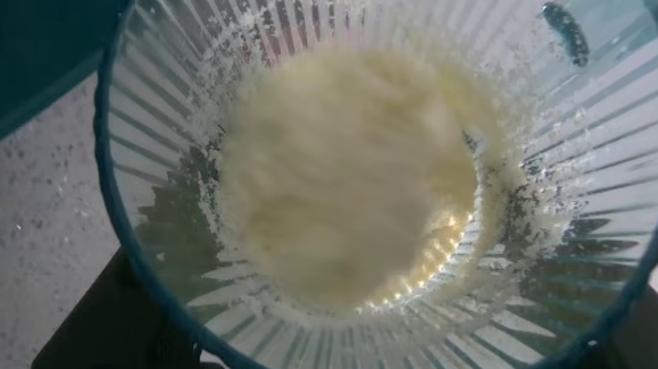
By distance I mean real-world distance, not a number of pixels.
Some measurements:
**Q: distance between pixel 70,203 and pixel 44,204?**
15 mm

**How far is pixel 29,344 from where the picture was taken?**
225 mm

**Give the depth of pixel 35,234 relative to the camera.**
213 mm

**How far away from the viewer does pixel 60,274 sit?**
232 mm

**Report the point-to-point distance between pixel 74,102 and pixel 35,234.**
70 mm

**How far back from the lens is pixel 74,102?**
214 mm

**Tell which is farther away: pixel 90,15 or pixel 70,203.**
Pixel 70,203

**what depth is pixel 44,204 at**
213 mm

